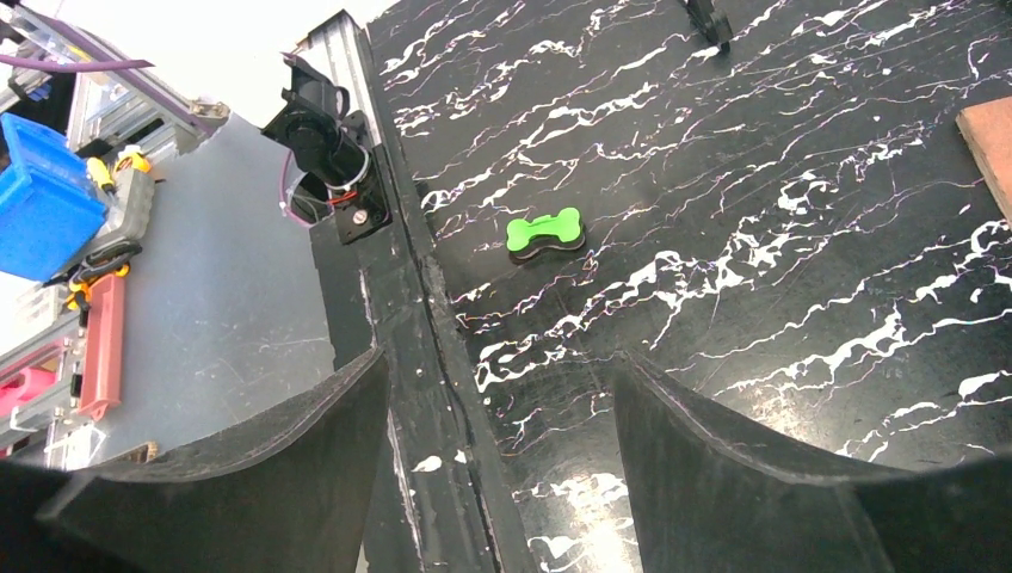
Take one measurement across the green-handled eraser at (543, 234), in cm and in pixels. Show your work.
Real size ~ 7.5 cm
Edge pixels: (507, 243), (582, 226)
Size in the image = sqrt((582 - 507)**2 + (243 - 226)**2) = 77 px
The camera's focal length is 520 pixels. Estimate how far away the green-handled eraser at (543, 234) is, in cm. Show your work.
Depth = focal length * real size / size in the image = 520 * 7.5 / 77 = 50.6 cm
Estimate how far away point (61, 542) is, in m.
0.043
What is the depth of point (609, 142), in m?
0.528
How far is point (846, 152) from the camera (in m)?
0.433
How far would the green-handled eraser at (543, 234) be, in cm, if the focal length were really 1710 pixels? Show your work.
Depth = focal length * real size / size in the image = 1710 * 7.5 / 77 = 166.6 cm
